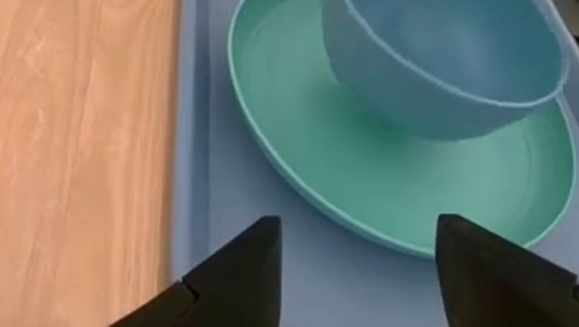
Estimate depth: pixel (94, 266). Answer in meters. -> 0.254 meters
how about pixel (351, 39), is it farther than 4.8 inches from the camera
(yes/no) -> Yes
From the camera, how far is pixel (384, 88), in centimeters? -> 27.8 centimeters
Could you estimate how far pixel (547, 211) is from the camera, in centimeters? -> 33.3 centimeters
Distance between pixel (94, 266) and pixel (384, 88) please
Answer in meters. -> 0.170 meters
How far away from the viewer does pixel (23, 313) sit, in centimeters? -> 23.3 centimeters
